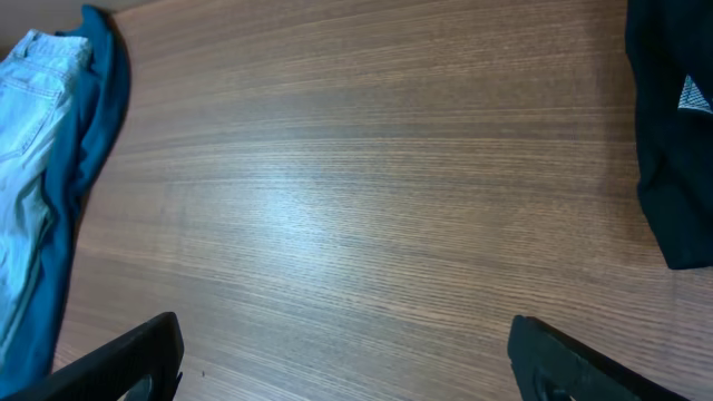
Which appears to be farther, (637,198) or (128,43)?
(128,43)

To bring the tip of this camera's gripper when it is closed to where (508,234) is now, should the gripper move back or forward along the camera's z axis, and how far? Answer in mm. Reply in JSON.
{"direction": "forward", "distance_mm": 170}

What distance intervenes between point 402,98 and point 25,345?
58.2 centimetres

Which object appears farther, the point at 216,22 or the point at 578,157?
the point at 216,22

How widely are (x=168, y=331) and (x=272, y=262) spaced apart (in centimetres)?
26.4

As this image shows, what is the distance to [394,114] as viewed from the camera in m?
0.32

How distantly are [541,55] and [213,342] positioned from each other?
39.2 centimetres

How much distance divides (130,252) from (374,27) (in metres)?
0.39

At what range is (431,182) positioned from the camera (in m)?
0.30

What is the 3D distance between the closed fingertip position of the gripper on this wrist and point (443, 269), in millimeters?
198

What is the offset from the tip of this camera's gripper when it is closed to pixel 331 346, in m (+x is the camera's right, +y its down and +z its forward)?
(-0.018, 0.090, 0.210)

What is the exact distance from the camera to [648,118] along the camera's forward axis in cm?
22.2

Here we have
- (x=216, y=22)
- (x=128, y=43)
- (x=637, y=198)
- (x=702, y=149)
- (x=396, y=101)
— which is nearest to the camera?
(x=702, y=149)

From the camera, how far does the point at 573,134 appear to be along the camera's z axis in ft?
0.85

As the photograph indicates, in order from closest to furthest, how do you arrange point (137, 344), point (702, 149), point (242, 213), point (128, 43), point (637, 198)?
1. point (137, 344)
2. point (702, 149)
3. point (637, 198)
4. point (242, 213)
5. point (128, 43)

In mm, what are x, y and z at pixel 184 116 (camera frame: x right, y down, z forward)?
(-211, -104, 450)

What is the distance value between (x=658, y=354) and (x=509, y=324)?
0.08 m

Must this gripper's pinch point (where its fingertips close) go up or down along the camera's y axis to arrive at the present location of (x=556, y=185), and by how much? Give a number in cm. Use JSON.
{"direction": "up", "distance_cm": 4.5}

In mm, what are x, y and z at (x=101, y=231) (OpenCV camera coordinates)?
(-332, 42, 473)

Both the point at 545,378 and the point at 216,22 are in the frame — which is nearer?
the point at 545,378

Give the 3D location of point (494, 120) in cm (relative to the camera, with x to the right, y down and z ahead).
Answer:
(11.2, -6.2, 28.6)

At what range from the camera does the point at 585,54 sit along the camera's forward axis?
0.27m

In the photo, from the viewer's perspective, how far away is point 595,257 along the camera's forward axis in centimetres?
23.9

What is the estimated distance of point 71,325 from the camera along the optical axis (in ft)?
1.51

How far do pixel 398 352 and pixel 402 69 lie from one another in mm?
244

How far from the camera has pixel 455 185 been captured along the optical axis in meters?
0.29

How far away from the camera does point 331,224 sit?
1.079 feet
